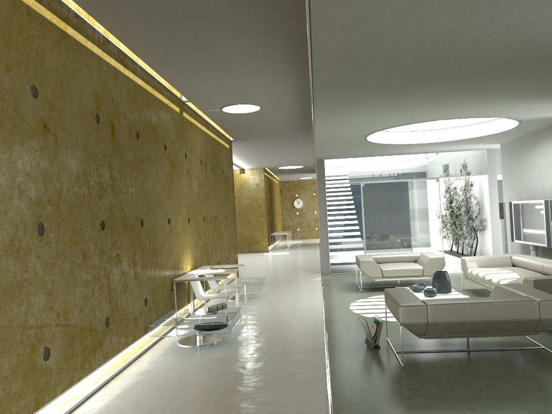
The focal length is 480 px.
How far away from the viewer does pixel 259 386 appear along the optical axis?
4109 mm

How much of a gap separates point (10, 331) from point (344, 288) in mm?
6685

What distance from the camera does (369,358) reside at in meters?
4.70

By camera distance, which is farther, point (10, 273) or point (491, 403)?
point (491, 403)

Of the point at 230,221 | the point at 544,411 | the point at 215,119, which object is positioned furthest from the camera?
the point at 230,221

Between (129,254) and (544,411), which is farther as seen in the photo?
(129,254)

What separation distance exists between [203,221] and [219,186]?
1716 mm

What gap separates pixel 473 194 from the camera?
12066 mm

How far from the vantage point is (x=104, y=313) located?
173 inches

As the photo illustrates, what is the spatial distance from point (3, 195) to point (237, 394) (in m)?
2.34

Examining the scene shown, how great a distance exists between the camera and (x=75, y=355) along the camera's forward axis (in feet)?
12.6

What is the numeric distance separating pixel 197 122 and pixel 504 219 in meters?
6.30

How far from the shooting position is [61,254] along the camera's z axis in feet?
12.2

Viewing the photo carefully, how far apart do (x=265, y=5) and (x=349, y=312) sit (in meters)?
4.38

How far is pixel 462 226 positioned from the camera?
12308mm

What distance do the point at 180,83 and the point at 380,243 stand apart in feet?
21.2

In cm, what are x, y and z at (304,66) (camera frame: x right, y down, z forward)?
(36, -176, 598)

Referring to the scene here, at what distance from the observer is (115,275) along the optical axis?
466 centimetres

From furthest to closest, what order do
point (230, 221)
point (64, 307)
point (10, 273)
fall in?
point (230, 221)
point (64, 307)
point (10, 273)

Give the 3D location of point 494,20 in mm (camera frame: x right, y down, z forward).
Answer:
(1479, -1264, 3235)

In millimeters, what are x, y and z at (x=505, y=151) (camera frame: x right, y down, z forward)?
(4739, -1153, 9877)

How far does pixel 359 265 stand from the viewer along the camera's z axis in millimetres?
8589

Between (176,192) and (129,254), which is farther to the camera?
(176,192)
